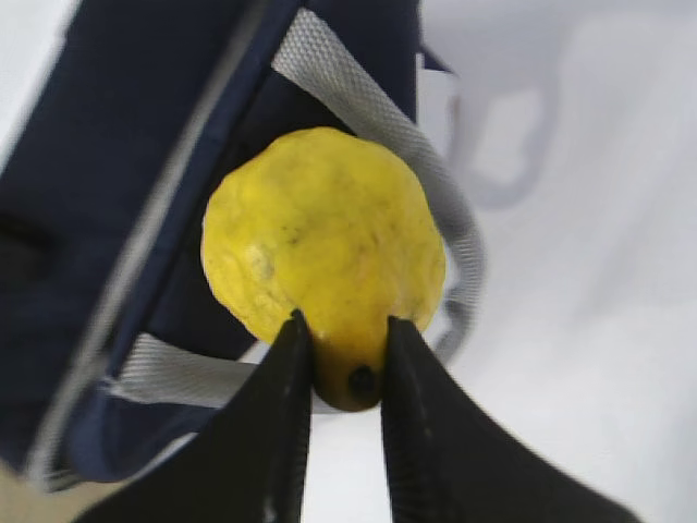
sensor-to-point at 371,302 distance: 11.5 cm.
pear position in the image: 327,245
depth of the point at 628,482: 29.5 cm.
